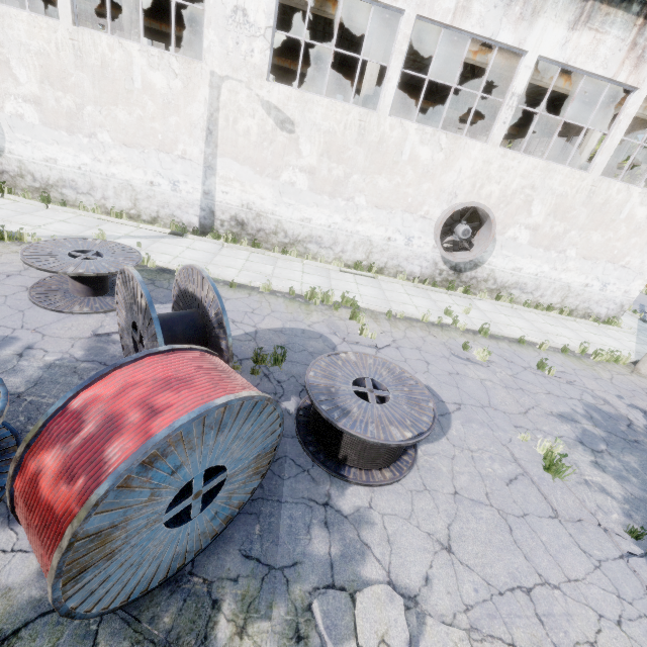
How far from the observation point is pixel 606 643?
139 inches

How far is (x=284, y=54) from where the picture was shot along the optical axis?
2428 cm

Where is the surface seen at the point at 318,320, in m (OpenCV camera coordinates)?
(-0.12, -0.07, 8.59)

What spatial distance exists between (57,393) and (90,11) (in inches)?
1258

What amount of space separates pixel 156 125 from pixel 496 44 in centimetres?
1123

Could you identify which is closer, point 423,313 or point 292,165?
point 423,313

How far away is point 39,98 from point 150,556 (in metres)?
14.1

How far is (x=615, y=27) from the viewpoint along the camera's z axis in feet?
32.4

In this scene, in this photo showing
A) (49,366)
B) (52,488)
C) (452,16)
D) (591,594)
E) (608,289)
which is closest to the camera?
(52,488)

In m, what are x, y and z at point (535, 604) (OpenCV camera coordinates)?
(2.44, 3.23, 3.72)

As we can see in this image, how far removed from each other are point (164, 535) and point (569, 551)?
5.15 m

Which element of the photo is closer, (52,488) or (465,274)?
(52,488)

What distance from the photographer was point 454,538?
4.19 meters

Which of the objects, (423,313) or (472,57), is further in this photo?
(472,57)

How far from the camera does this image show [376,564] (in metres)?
3.70

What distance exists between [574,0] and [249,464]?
49.4ft

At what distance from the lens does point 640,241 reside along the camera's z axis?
13.1 m

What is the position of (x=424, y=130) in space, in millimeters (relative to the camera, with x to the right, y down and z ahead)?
(3440, -6586, 11062)

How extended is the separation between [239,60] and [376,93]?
55.1ft

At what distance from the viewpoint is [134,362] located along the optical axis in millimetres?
2697

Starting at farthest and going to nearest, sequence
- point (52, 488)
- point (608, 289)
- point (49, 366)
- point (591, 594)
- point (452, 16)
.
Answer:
point (608, 289)
point (452, 16)
point (49, 366)
point (591, 594)
point (52, 488)

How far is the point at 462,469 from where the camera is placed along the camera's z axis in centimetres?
523

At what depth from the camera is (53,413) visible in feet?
7.75
